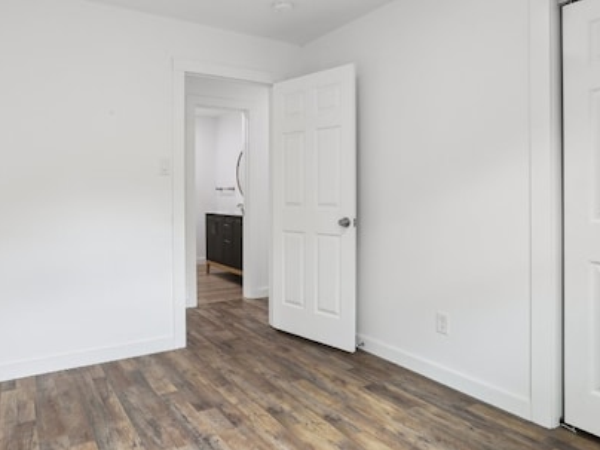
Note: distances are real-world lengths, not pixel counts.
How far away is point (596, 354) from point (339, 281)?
1553mm

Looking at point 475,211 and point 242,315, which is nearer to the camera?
point 475,211

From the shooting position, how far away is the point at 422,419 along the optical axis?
2.36 metres

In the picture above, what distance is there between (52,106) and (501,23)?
269 cm

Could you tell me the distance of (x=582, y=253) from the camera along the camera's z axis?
2.21 metres

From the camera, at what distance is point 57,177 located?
2813 millimetres

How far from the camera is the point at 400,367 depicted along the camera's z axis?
10.0 ft

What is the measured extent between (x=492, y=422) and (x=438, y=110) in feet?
5.61

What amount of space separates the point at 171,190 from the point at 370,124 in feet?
4.97

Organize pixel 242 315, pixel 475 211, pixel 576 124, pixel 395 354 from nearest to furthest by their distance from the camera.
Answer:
pixel 576 124
pixel 475 211
pixel 395 354
pixel 242 315

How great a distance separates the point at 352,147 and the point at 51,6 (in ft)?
7.18

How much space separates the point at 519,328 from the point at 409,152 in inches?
47.6

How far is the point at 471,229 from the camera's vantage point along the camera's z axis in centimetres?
263

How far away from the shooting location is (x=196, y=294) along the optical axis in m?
4.76

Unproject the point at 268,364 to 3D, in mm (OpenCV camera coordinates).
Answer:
(-219, 919, 3055)

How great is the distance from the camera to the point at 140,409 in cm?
239

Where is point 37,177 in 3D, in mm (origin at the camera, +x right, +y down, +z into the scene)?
(-1661, -301, 2750)

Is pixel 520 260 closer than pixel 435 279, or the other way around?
pixel 520 260

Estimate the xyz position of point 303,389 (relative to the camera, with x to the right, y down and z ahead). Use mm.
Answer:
(14, 943, 2678)

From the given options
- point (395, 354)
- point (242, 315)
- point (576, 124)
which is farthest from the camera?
point (242, 315)

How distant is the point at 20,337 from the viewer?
2.74 metres

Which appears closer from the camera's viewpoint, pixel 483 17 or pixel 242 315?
pixel 483 17

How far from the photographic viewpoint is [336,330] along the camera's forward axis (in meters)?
3.34
